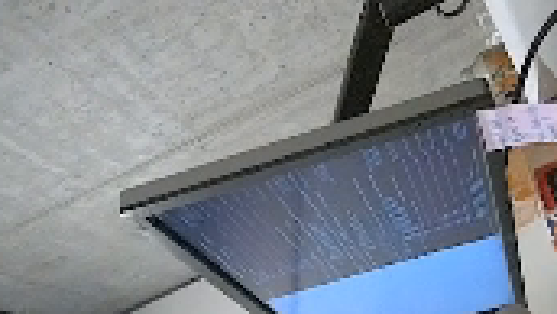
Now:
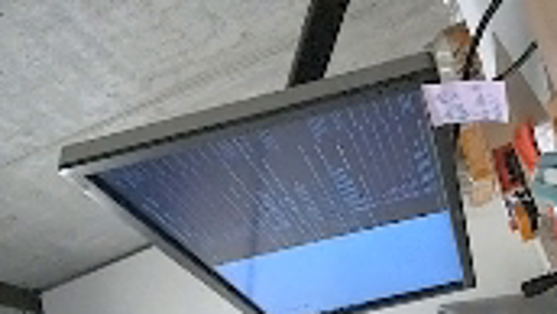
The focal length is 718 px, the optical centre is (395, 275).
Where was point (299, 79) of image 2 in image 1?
[350, 111]
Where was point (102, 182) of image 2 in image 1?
[160, 223]
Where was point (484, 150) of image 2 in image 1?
[526, 170]
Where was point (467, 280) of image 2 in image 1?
[519, 303]
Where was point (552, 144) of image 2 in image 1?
out of view
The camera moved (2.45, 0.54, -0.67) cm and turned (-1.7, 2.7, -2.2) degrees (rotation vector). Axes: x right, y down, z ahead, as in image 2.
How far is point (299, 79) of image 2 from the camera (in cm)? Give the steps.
Same point in image 1: (350, 111)
Lens distortion: small, but non-square pixels can throw off triangulation
Depth ≈ 94.0 cm
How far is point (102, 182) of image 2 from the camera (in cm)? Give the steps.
Same point in image 1: (160, 223)
Lens distortion: small, but non-square pixels can throw off triangulation
Depth ≈ 72.2 cm
